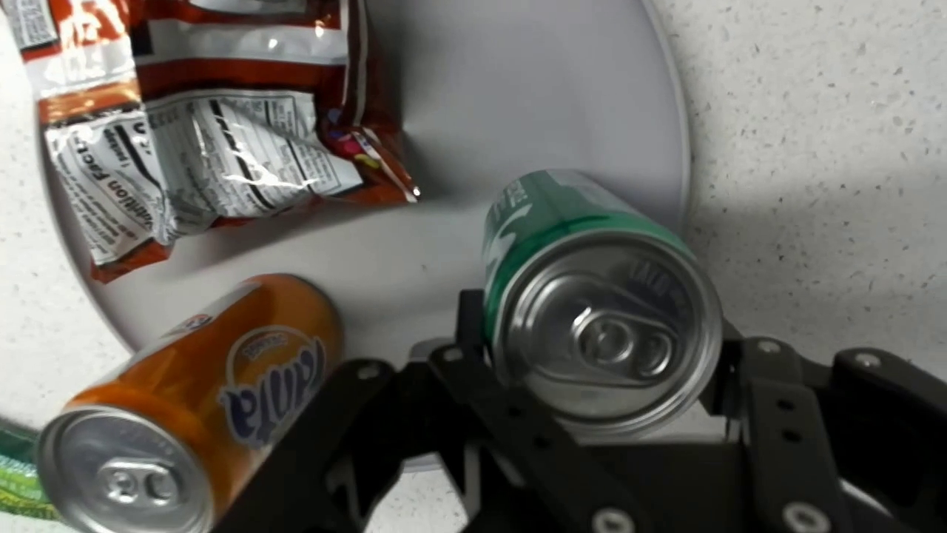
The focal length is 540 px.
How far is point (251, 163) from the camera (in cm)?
17.8
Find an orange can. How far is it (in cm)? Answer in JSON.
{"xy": [156, 445], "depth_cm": 15.2}
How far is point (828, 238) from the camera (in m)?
0.219
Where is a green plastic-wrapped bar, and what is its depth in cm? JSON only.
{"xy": [24, 502], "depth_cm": 27.1}
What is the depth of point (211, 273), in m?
0.247
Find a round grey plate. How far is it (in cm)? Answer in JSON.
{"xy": [534, 84], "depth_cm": 21.0}
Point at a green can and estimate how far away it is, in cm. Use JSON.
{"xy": [603, 315], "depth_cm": 12.7}
